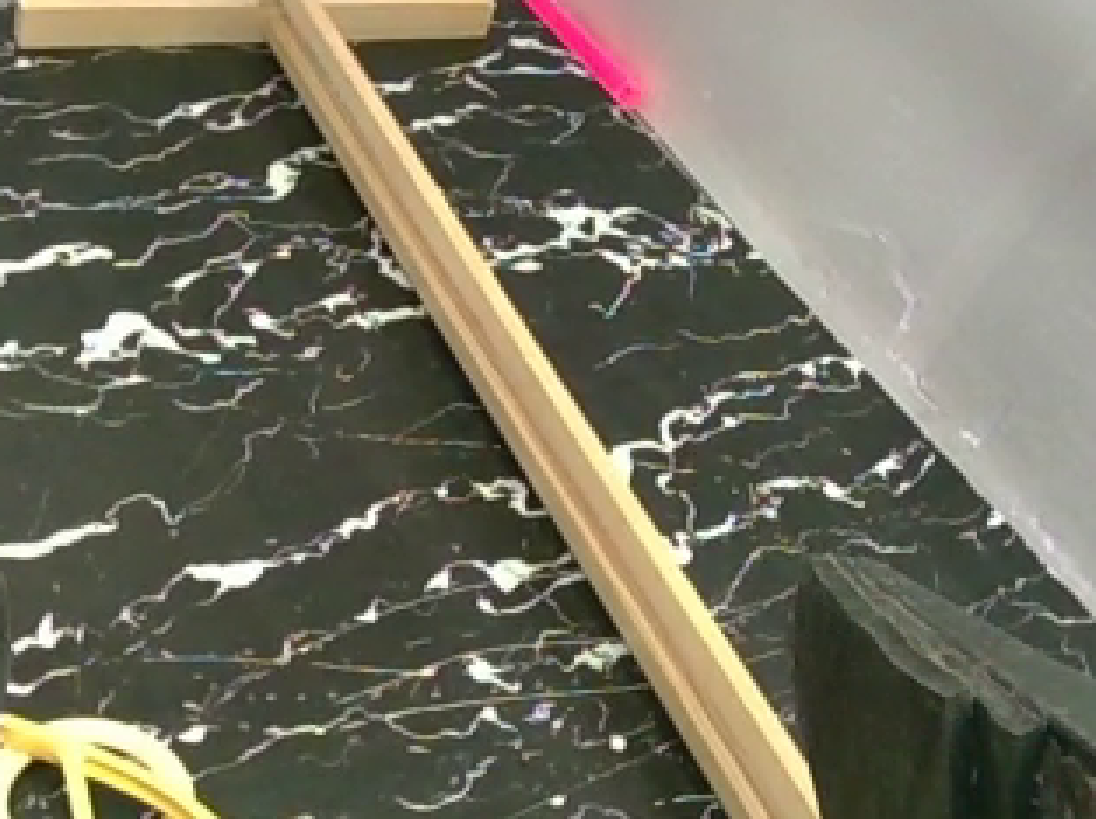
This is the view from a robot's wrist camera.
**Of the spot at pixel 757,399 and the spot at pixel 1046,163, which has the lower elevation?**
the spot at pixel 757,399

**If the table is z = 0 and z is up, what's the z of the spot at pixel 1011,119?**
13.3 centimetres

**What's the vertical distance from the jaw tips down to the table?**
29.8 centimetres

